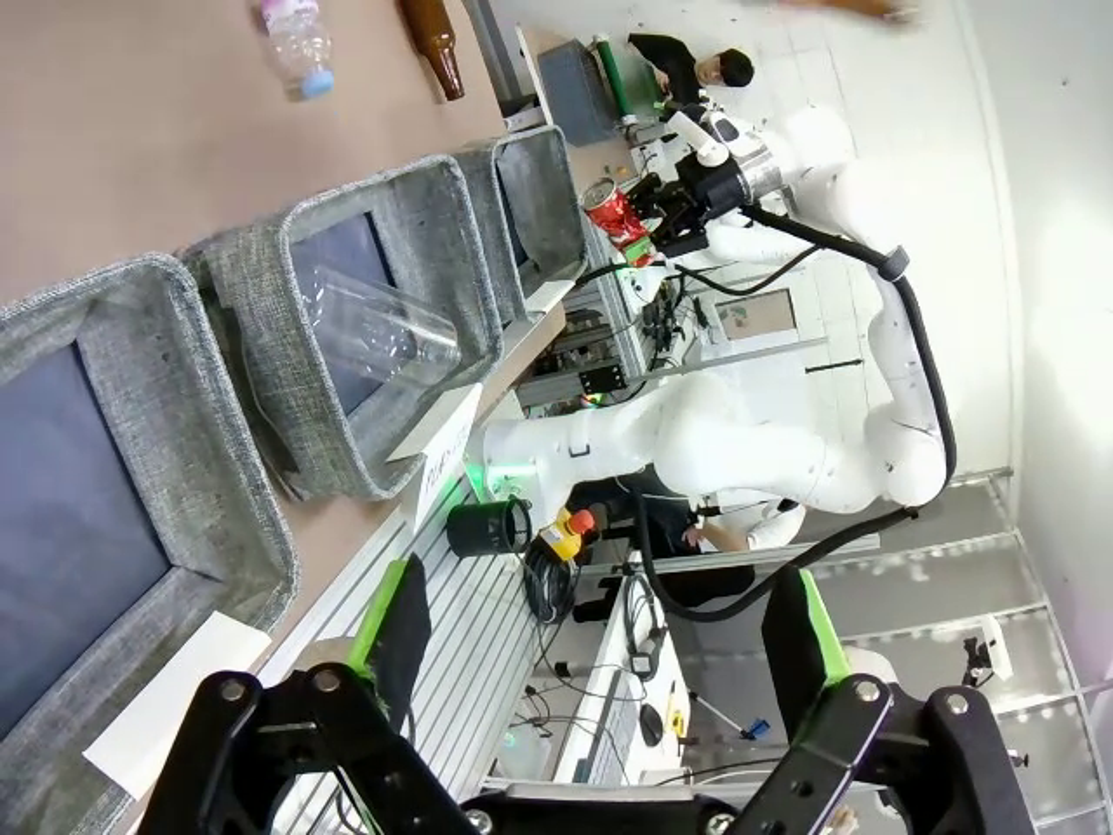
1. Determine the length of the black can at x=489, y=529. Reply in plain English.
Approximately 5.1 in.
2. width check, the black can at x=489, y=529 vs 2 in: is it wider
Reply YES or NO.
YES
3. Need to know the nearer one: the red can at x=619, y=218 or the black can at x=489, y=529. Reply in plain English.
Should be the red can.
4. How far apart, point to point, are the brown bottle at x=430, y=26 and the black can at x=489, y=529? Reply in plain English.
28.0 in or so.
